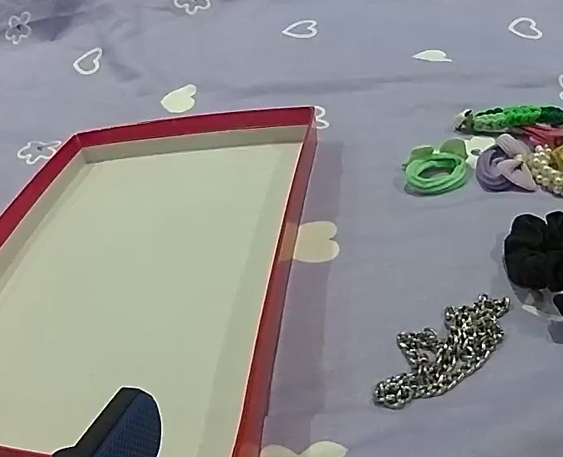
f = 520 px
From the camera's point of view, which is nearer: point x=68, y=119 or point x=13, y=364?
point x=13, y=364
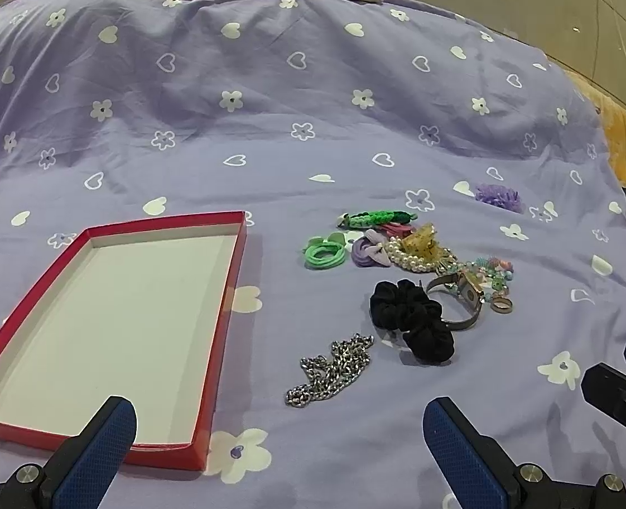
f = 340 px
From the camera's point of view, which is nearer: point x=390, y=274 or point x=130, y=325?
point x=130, y=325
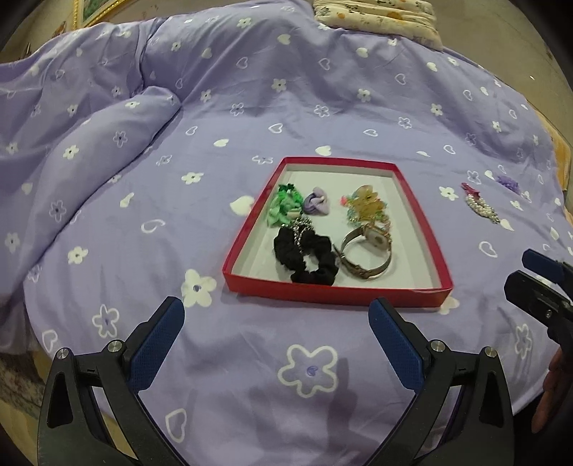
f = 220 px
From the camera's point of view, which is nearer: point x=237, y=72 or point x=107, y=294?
point x=107, y=294
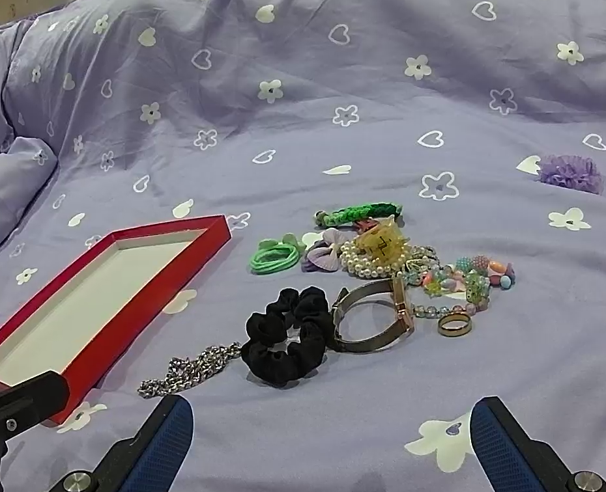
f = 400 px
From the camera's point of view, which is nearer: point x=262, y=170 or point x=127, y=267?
point x=127, y=267
